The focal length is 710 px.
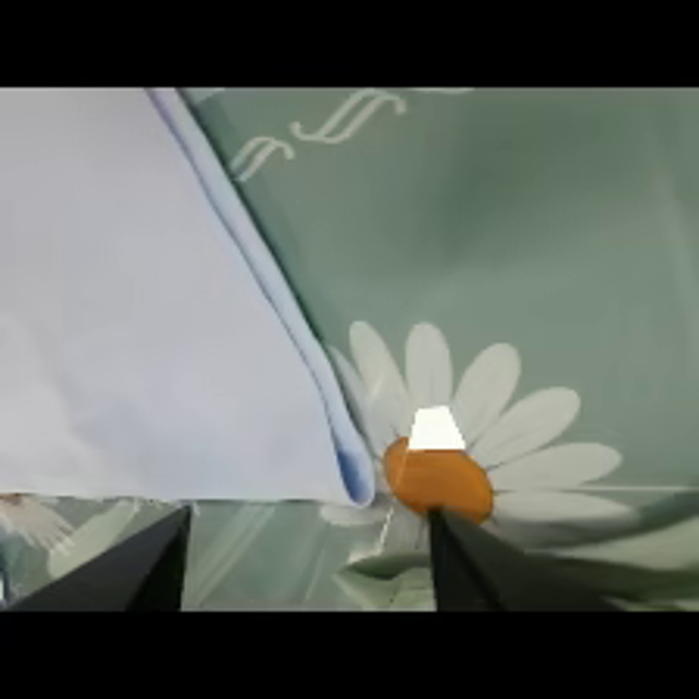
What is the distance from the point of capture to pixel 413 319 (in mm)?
200

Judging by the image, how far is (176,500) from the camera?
13.09 inches

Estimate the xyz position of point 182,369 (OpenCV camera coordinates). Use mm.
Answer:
(-46, -7, 271)

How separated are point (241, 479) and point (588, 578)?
13.7 centimetres

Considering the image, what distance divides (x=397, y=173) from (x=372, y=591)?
138 mm

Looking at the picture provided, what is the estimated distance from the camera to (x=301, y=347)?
0.753 ft

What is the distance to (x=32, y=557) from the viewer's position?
1.582 ft

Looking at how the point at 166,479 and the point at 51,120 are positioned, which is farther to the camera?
the point at 166,479

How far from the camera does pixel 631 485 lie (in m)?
0.192

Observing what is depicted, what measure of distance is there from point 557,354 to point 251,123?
0.329ft

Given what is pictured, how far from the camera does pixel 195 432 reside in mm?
290

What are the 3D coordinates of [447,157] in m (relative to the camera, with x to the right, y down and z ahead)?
(0.034, -0.054, 0.168)

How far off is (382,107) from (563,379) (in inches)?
3.22

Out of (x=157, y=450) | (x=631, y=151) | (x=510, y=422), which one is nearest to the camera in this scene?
(x=631, y=151)

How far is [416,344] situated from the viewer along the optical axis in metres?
0.204

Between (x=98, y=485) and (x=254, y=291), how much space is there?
0.185 meters

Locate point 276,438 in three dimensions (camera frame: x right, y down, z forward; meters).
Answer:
(-0.010, 0.018, 0.264)

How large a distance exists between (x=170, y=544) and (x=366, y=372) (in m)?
0.083

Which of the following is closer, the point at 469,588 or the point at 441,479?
the point at 469,588

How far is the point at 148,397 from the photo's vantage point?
0.965ft

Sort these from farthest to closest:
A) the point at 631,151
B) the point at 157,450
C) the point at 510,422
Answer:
the point at 157,450, the point at 510,422, the point at 631,151

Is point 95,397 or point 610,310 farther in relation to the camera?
point 95,397

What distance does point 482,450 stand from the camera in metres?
0.213
